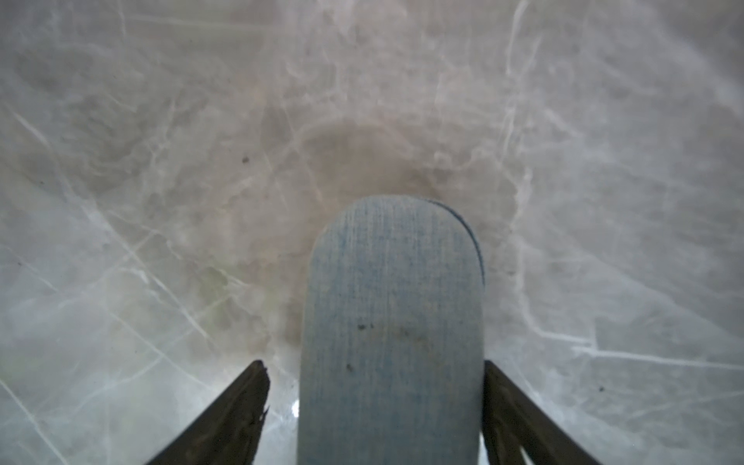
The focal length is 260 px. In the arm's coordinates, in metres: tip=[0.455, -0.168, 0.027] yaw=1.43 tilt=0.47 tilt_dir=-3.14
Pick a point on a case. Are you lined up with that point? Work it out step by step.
Case: pixel (390, 322)
Spot straight below the gripper: (370, 377)
Offset right in the picture ≈ 0.008 m
Offset up in the picture ≈ 0.025 m
Picture right, in the arm's axes = (cos(yaw), sin(yaw)) = (cos(1.43), sin(1.43)) = (0.140, 0.990)
Picture up, in the arm's axes = (-sin(yaw), cos(yaw)) = (-0.990, 0.140)
Move = offset right × picture right + offset up × picture up = 0.008 × (0.140, 0.990) + 0.025 × (-0.990, 0.140) = (-0.024, 0.011) m
Target = tip + move = (0.455, -0.168) + (-0.024, 0.011) = (0.431, -0.157) m
Length of the move = √((-0.024)² + 0.011²) = 0.026 m
Lined up (within 0.02 m)? 0.026 ≥ 0.02, so no
